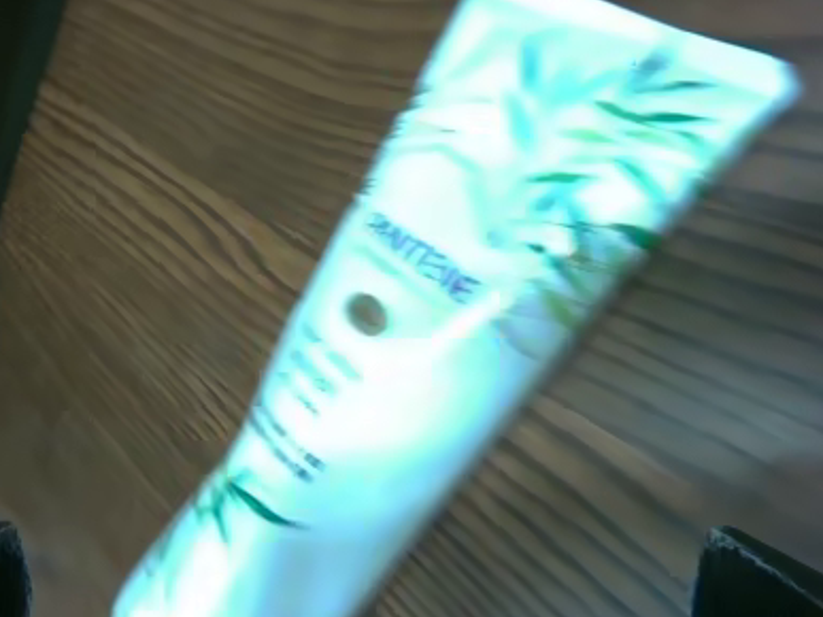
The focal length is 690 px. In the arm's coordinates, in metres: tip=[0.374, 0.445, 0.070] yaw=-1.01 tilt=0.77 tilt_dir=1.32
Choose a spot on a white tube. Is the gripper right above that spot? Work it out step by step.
White tube: pixel (583, 111)
Going straight down, the gripper lands at: (543, 492)
Error right in the image ~ 0.016 m
Error up in the image ~ 0.081 m
Image right, in the arm's axes = (cos(yaw), sin(yaw)) = (cos(-1.01), sin(-1.01)) = (0.532, -0.847)
Image up, in the arm's axes = (-sin(yaw), cos(yaw)) = (0.847, 0.532)
Move = error right * image right + error up * image up = 0.016 * (0.532, -0.847) + 0.081 * (0.847, 0.532) = (0.077, 0.030) m
Target = tip + move = (0.374, 0.445) + (0.077, 0.030) = (0.451, 0.475) m
Distance to move = sqrt(0.077**2 + 0.030**2) = 0.083 m
Lined up (within 0.02 m)? 0.083 >= 0.02, so no
